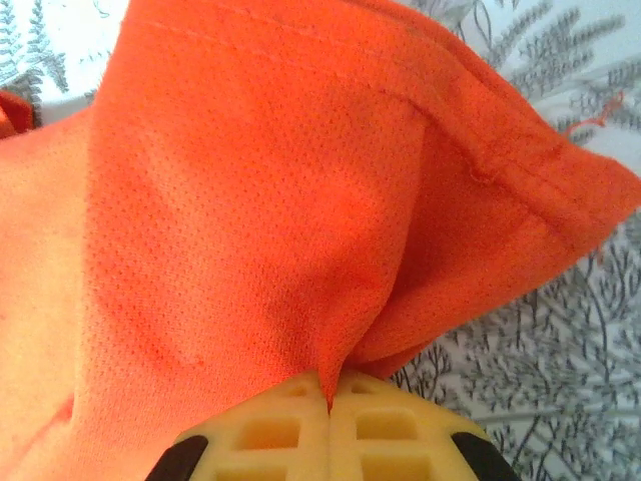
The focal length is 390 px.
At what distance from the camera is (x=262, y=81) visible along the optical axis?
7.4 centimetres

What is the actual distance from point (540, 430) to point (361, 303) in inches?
1.81

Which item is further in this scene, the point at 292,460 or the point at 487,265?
the point at 487,265

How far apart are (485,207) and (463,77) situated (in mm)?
26

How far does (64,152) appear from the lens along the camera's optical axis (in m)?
0.107

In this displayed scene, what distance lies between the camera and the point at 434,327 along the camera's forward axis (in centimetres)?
8.4

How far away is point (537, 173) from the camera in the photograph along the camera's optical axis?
0.076 m

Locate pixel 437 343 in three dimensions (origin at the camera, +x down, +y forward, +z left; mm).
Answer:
(23, 89, -26)

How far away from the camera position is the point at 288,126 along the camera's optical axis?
0.247ft

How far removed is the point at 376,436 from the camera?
0.237 feet

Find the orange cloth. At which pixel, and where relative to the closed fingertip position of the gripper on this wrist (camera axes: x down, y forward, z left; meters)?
(300,230), offset (-0.038, -0.012, 0.006)

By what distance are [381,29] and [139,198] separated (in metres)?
0.058

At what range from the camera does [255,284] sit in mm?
85

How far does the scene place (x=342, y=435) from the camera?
0.063 m

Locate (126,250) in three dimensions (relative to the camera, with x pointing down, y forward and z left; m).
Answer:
(0.002, 0.081, 0.041)

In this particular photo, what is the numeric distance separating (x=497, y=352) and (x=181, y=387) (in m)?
0.074

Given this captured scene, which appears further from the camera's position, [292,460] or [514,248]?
[514,248]
